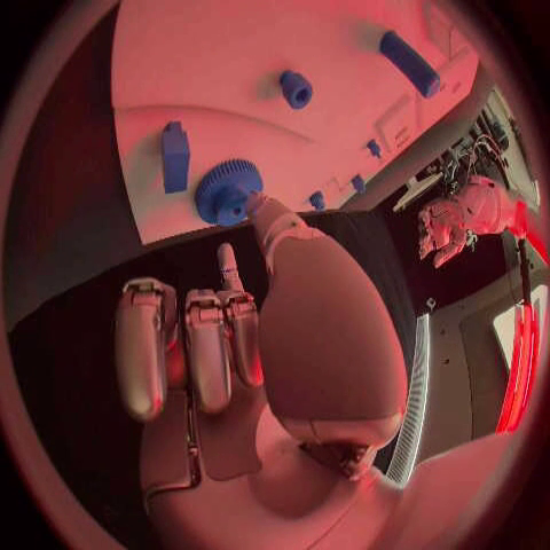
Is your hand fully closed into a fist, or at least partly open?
Partly open
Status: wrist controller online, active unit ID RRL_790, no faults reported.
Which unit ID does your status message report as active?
RRL_790
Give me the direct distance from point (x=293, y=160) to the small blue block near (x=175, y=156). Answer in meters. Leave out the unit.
0.115
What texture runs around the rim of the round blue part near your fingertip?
Its rim is lined with small, evenly spaced teeth.
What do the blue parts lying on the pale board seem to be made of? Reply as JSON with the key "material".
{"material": "plastic"}
